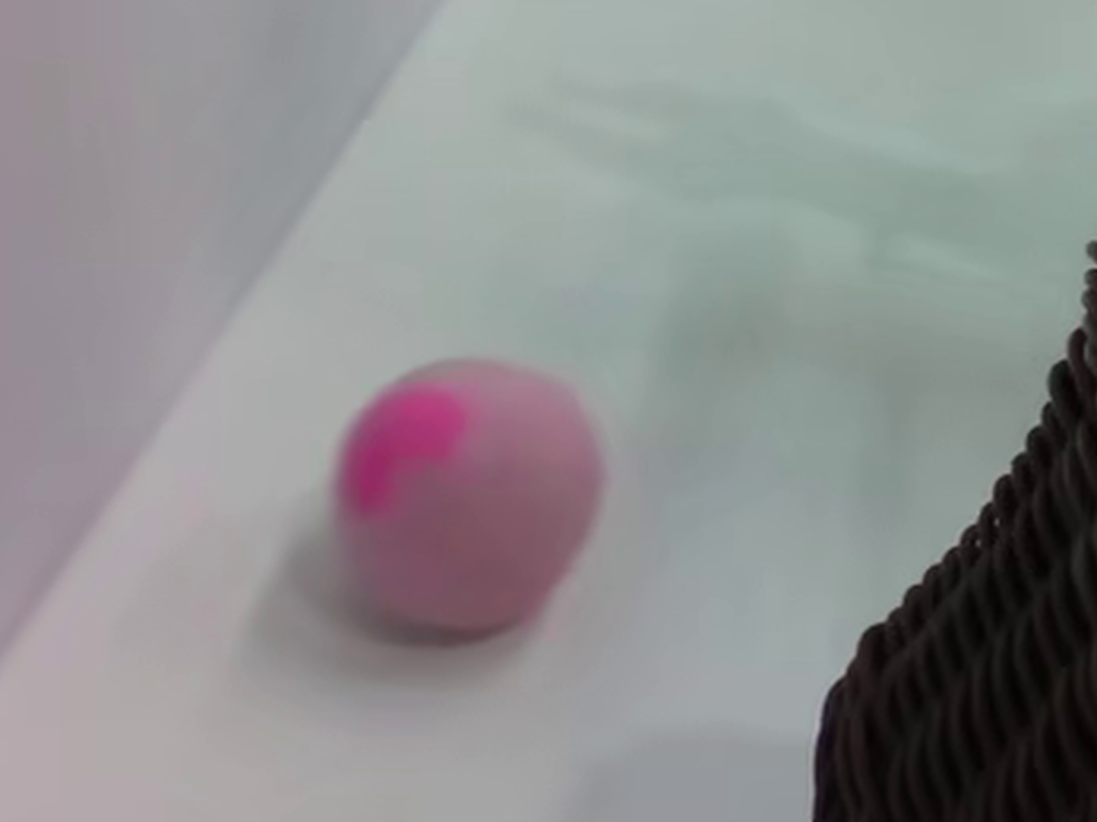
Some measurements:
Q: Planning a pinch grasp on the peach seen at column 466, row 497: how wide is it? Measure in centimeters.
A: 6.1
